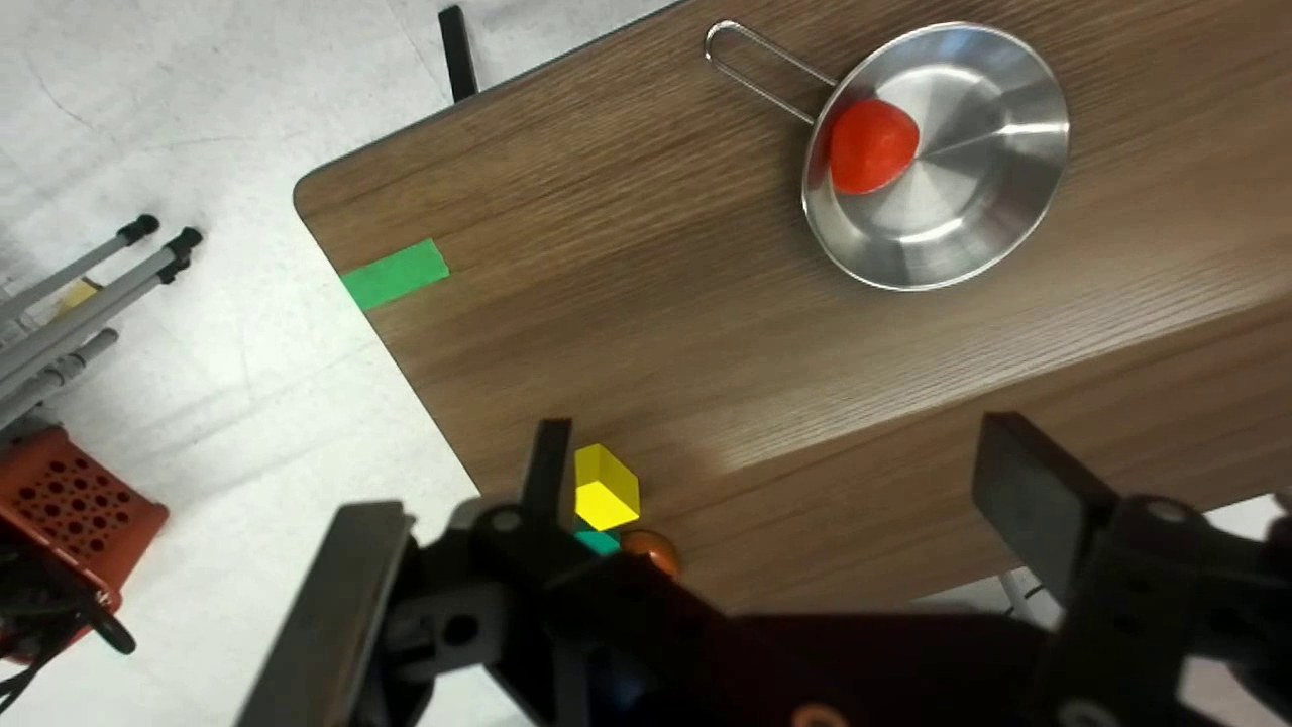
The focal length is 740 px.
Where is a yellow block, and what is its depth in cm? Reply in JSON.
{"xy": [607, 490], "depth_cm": 45.3}
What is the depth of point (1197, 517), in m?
0.12
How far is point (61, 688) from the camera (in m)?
1.55
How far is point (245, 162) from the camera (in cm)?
101.0
